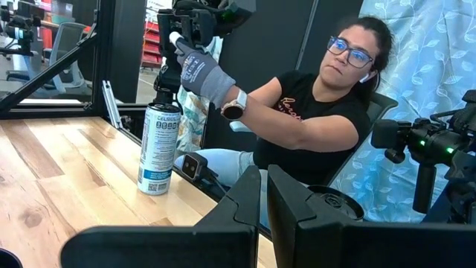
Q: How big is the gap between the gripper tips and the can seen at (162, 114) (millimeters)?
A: That's about 318 mm.
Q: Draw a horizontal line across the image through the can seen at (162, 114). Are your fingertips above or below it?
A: In the image, the fingertips are below the can seen at (162, 114).
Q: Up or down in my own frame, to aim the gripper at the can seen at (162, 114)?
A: You'd move down.
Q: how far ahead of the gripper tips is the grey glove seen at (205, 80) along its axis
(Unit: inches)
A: 12.4 in forward.
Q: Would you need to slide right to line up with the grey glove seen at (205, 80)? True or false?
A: False
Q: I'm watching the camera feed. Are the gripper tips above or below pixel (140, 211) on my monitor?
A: In the 2D image, the gripper tips are above pixel (140, 211).
